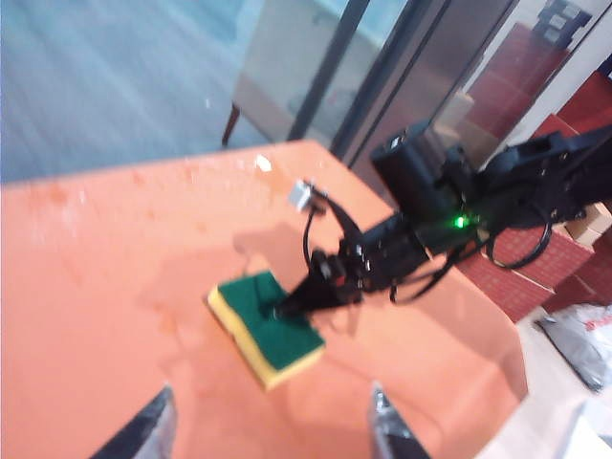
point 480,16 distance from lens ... 0.88m
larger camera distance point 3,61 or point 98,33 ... point 98,33
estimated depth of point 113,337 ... 0.36m
